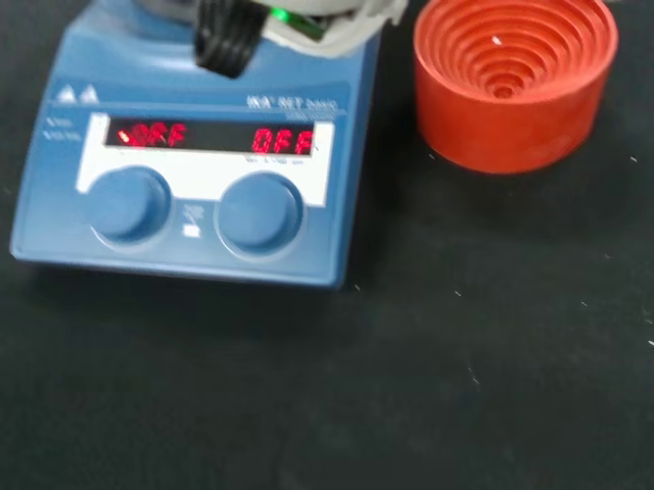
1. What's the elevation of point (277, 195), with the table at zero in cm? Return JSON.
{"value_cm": 5.2}
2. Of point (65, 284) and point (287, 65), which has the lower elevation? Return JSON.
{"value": "point (65, 284)"}
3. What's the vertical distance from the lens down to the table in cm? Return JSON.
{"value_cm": 25.9}
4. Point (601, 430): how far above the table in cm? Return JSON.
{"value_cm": 0.0}
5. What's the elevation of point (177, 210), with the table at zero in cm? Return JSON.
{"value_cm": 4.2}
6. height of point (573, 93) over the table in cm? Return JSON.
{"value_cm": 4.7}
